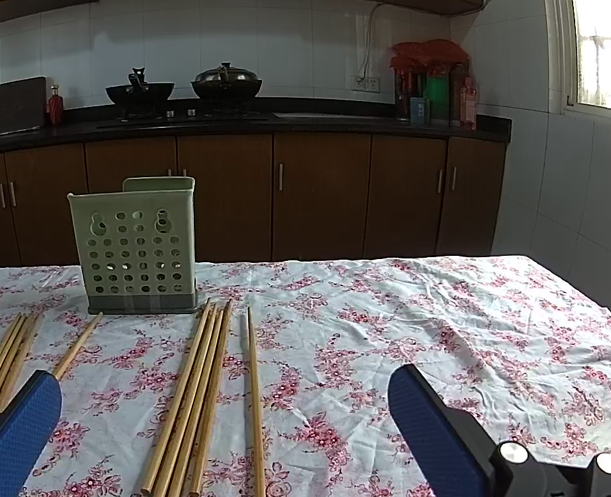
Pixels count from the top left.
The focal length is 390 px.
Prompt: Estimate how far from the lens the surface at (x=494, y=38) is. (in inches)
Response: Approximately 65.6 in.

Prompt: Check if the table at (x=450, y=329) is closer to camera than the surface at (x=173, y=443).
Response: No.

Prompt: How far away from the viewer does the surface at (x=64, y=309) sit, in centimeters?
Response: Approximately 39.6 cm.

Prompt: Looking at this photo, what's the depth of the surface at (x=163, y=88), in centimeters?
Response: Approximately 152.2 cm.

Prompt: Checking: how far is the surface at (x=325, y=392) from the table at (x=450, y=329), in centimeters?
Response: Approximately 17.2 cm.

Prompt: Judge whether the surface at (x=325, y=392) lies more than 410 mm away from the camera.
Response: No.

